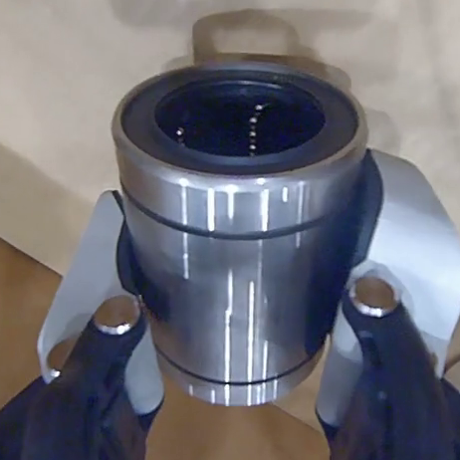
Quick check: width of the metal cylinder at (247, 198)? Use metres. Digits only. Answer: 0.047
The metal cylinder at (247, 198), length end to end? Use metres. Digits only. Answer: 0.079
